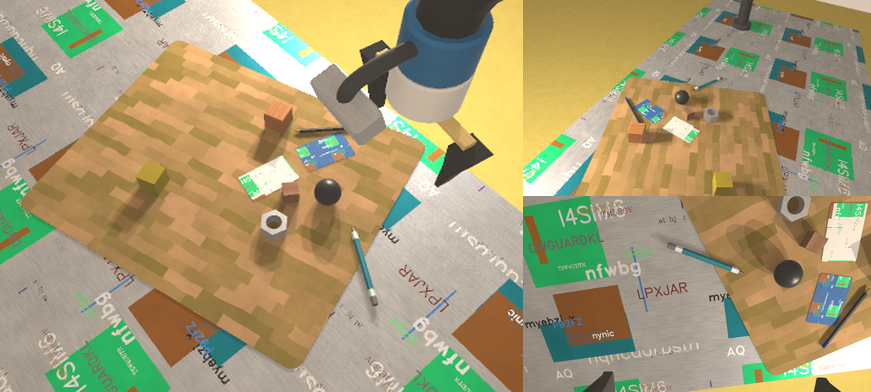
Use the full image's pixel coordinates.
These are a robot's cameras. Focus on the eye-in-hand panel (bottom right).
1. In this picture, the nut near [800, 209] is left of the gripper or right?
right
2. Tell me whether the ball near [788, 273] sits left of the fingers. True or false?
false
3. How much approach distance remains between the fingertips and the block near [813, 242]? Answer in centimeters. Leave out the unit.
27.6
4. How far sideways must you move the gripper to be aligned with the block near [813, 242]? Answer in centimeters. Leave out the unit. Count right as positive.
+15.5
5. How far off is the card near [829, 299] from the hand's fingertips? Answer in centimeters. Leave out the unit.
36.8
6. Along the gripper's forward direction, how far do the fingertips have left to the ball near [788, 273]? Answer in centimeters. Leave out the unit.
25.8
